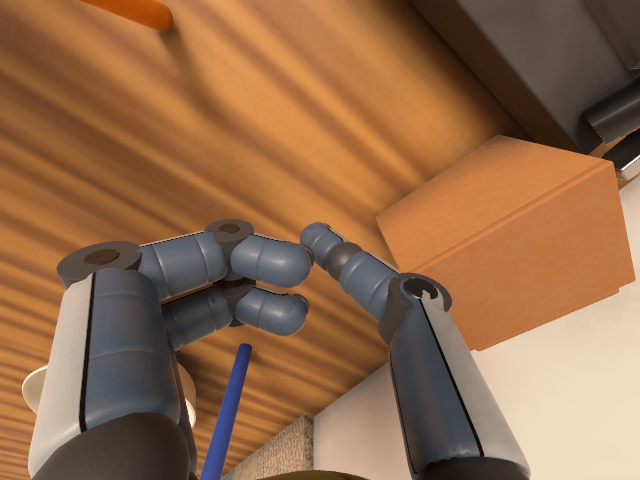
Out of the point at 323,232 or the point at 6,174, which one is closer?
the point at 323,232

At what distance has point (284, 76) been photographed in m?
0.184

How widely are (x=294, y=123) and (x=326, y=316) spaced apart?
8.56 inches

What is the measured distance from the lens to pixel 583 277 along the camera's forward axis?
0.537 feet

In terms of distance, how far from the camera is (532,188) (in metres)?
0.146

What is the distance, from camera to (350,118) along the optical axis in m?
0.199

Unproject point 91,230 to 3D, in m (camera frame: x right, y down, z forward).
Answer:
(-0.221, -0.009, 0.244)

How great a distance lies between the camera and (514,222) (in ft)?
0.467

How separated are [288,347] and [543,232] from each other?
297 mm

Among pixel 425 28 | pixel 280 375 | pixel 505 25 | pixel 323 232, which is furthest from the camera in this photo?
pixel 280 375

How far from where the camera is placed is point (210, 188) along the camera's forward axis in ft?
0.739

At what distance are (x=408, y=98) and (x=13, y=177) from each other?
0.336 meters

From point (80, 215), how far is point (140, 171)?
8.1 cm

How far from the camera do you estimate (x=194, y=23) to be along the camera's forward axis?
168mm

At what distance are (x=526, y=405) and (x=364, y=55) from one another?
0.305m

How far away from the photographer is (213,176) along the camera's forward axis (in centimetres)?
22.0

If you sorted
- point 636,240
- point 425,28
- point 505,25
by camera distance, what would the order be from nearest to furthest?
point 505,25, point 425,28, point 636,240

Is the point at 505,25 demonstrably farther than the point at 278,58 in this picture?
No

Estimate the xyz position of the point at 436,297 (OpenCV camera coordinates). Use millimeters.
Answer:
(37, 18, 80)

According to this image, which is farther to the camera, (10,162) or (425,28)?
(10,162)

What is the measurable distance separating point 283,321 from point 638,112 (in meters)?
0.217

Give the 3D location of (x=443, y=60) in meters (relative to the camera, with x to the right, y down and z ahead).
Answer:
(0.088, -0.128, 0.181)

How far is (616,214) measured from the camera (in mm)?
141
